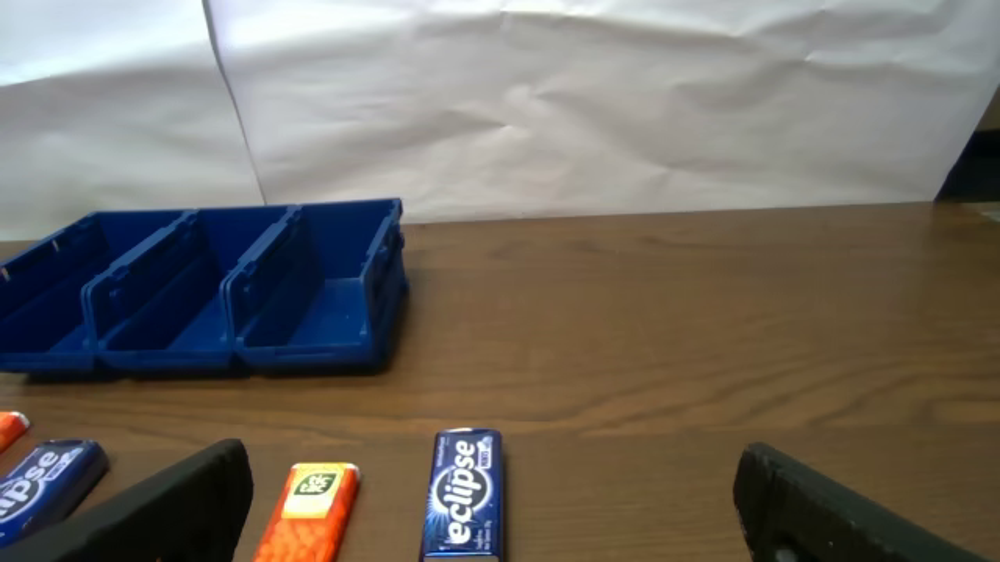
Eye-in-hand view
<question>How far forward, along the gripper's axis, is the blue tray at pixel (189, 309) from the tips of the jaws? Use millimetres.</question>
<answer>308 millimetres or so.</answer>
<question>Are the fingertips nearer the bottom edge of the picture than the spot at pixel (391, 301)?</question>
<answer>Yes.</answer>
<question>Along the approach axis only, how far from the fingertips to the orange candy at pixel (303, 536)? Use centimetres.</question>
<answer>Approximately 8.8 centimetres.</answer>
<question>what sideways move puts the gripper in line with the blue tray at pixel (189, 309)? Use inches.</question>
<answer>For the blue tray at pixel (189, 309): 10.9 inches left.</answer>
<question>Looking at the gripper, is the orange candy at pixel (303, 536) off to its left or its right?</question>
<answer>Left, no doubt.</answer>
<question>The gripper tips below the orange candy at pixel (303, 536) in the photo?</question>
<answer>No.</answer>
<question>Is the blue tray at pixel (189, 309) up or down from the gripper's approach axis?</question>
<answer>To aim directly at the blue tray at pixel (189, 309), the end effector must shift, in its own frame, down.</answer>
